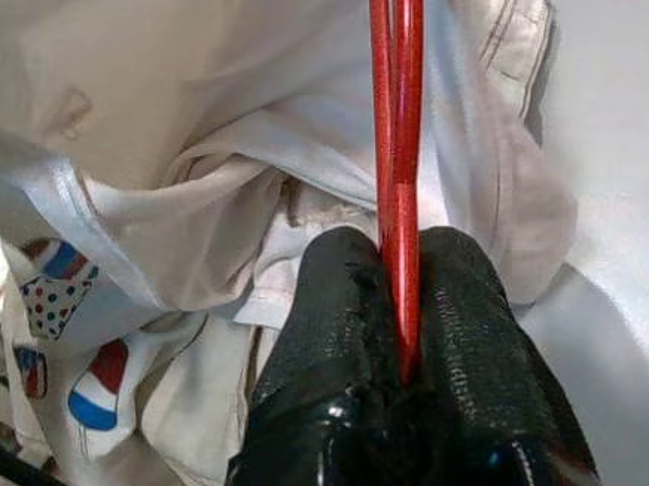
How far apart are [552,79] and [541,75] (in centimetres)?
1.2

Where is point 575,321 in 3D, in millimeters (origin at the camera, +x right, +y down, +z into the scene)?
(105, 33, 249)

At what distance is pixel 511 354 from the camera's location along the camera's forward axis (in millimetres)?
65

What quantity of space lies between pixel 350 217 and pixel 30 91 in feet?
0.500

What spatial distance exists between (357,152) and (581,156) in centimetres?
12.8

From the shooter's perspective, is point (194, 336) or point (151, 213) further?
point (194, 336)

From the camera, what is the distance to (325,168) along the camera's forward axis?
271 mm

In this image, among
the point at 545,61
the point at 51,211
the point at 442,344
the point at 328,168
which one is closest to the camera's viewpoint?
the point at 442,344

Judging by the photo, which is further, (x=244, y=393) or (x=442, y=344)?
(x=244, y=393)

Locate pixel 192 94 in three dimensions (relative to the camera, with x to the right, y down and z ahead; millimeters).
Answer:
(-52, -58, 233)

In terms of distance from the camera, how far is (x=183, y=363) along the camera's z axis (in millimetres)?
350

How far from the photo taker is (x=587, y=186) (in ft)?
0.973

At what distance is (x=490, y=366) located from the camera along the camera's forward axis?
0.063 metres

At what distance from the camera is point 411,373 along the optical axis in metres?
0.068

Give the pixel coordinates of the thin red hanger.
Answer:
(393, 110)

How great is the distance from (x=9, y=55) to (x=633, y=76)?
31.9cm

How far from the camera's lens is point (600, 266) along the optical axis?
0.855 ft

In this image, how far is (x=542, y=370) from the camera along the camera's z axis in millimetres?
66
